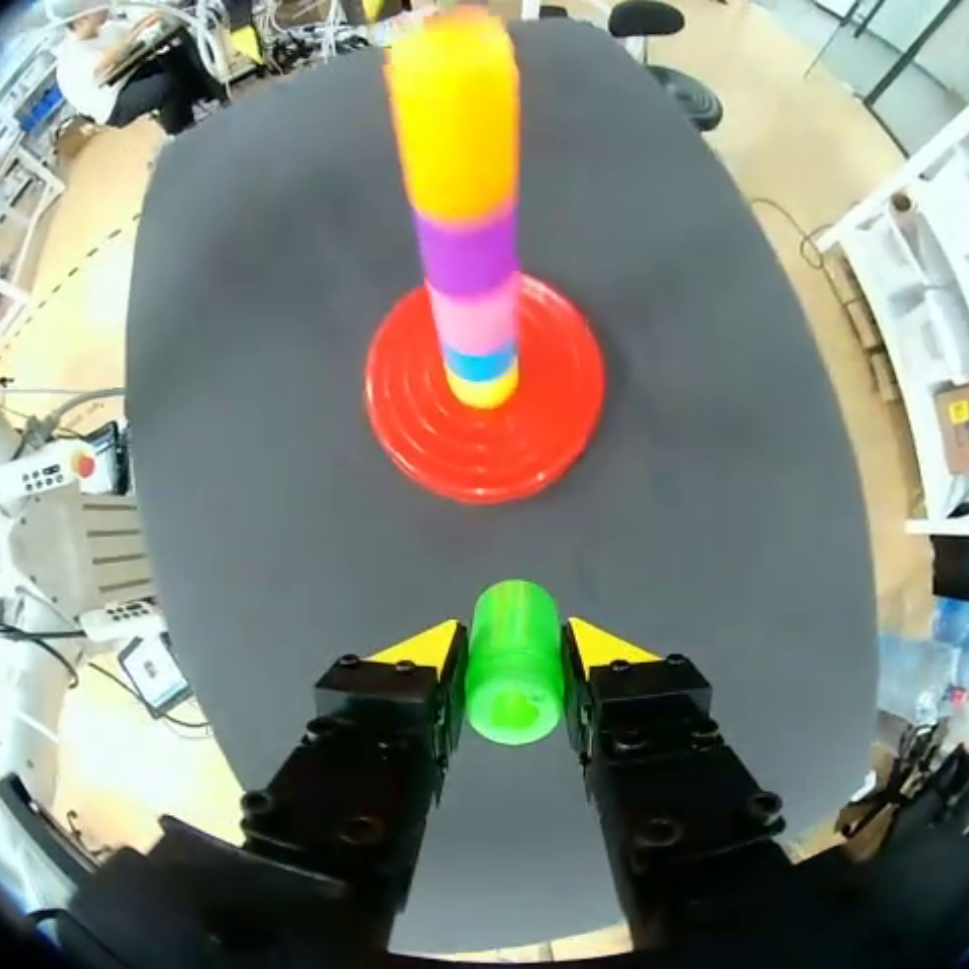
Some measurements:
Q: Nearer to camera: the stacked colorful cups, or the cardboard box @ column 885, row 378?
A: the stacked colorful cups
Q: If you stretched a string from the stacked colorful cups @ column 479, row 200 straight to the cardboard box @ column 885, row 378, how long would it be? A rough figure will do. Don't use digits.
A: one hundred sixty-one centimetres
